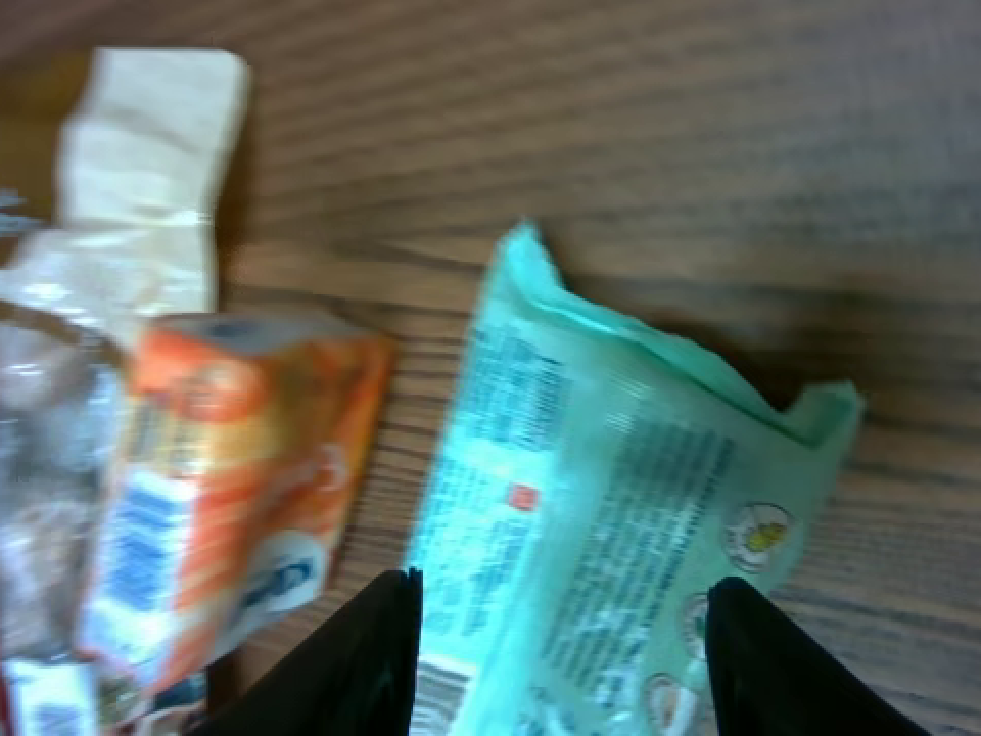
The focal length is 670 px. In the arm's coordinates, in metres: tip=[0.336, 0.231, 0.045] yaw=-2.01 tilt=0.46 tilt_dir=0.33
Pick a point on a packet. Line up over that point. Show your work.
Packet: at (254, 387)
Where the gripper would land: (619, 538)
Offset right in the picture: about -0.064 m
Offset up in the picture: about 0.028 m
Picture right, in the arm's axes = (cos(yaw), sin(yaw)) = (cos(-2.01), sin(-2.01)) = (-0.425, -0.905)
Picture up, in the arm's axes = (-sin(yaw), cos(yaw)) = (0.905, -0.425)
Move = offset right * picture right + offset up * picture up = -0.064 * (-0.425, -0.905) + 0.028 * (0.905, -0.425) = (0.053, 0.046) m
New position = tip + move = (0.336, 0.231) + (0.053, 0.046) = (0.389, 0.277) m
Length of the move = sqrt(0.053^2 + 0.046^2) = 0.070 m
Already lined up (within 0.02 m)? 0.070 >= 0.02, so no
